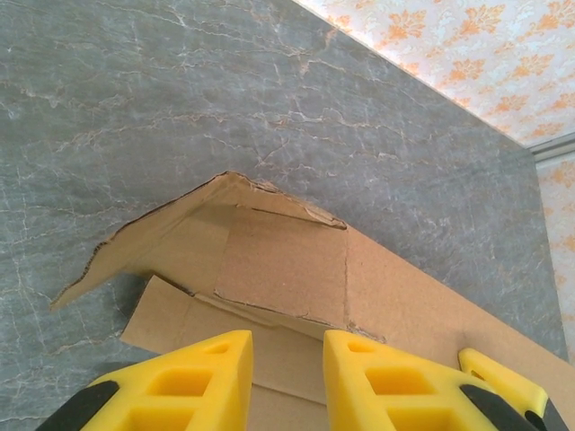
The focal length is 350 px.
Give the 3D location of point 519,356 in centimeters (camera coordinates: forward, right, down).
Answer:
(20.3, 13.7, 8.2)

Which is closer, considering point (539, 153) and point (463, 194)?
point (463, 194)

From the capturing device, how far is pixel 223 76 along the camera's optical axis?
1.072 feet

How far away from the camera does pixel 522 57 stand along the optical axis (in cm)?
50.9

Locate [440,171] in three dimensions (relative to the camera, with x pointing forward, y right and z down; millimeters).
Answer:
(505, 226, -65)

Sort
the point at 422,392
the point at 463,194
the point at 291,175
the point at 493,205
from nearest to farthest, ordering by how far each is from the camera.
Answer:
the point at 422,392 → the point at 291,175 → the point at 463,194 → the point at 493,205

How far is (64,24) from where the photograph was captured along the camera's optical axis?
25.7 cm

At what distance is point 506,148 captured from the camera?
653mm

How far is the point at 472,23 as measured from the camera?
458 millimetres

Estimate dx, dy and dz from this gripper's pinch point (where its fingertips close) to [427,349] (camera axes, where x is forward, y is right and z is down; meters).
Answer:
(0.071, 0.066, 0.028)

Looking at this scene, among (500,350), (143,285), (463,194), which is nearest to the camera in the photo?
(500,350)

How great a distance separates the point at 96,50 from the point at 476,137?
0.57 m

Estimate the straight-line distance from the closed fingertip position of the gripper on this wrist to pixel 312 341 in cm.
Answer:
22.5

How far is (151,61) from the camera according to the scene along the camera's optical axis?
290 millimetres

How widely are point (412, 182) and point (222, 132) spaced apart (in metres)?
0.27

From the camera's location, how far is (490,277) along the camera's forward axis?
520 mm

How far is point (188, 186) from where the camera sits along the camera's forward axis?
0.29 m

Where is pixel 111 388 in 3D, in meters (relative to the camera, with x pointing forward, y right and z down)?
(0.063, -0.031, 0.031)

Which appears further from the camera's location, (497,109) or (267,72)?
(497,109)

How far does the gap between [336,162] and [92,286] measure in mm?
263

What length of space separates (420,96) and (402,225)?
8.46 inches

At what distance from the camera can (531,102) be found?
609 mm

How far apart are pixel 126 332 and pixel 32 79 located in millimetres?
183

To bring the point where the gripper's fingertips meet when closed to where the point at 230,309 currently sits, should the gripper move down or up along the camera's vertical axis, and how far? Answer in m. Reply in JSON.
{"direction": "down", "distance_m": 0.037}

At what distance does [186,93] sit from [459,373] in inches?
11.60

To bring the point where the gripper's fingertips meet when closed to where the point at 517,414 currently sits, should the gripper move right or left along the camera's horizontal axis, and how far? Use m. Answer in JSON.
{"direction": "right", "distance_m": 0.035}

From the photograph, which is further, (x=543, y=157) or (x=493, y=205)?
(x=543, y=157)
